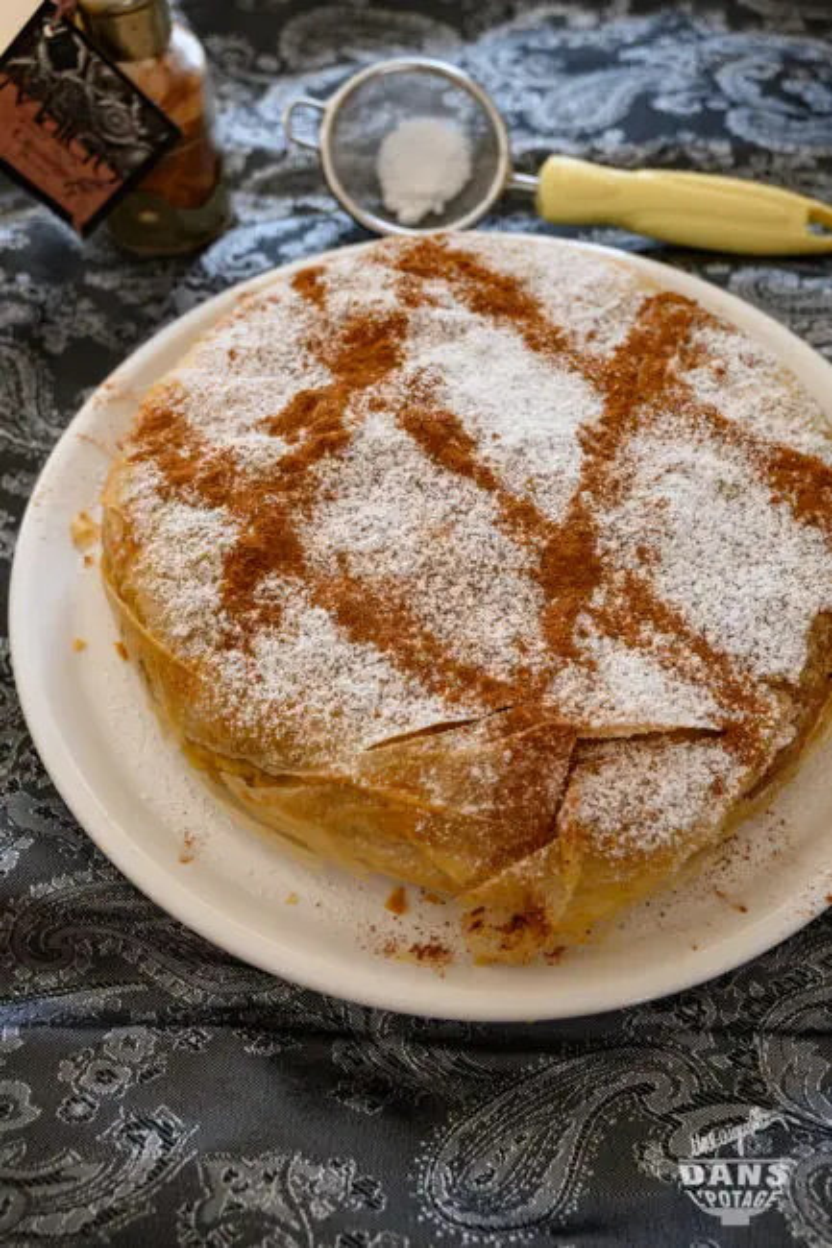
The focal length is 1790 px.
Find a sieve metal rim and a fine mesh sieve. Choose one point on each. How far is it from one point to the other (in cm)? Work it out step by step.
Sieve metal rim: at (389, 72), depth: about 68.1 cm
Fine mesh sieve: at (383, 118), depth: about 68.4 cm
Offset in the image plane: about 1.7 cm
Depth offset = 68.4 - 68.1 = 0.3 cm
Straight-line distance = sqrt(offset in the image plane^2 + depth offset^2) = sqrt(1.7^2 + 0.3^2) = 1.7 cm
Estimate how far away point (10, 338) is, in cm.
65.7
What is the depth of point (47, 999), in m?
0.530
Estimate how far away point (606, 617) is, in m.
0.519
